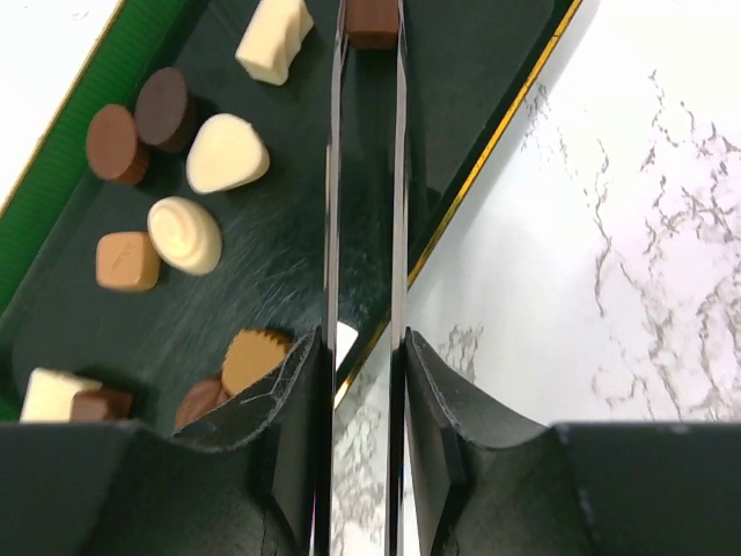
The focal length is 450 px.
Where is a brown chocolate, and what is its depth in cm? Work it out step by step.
Location: (117, 155)
Opposite edges: (98, 112), (129, 183)
Span in pixels = √((129 − 98)² + (183 − 112)²) = 77 px
Physical span ≈ 3.7 cm
Depth = focal length × physical span ÷ span in pixels = 450 × 3.7 ÷ 77 = 21.6 cm
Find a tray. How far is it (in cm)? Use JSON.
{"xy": [477, 51], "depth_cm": 19.0}
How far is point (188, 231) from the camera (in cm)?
19.3
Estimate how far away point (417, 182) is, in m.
0.187
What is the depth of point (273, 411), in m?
0.084
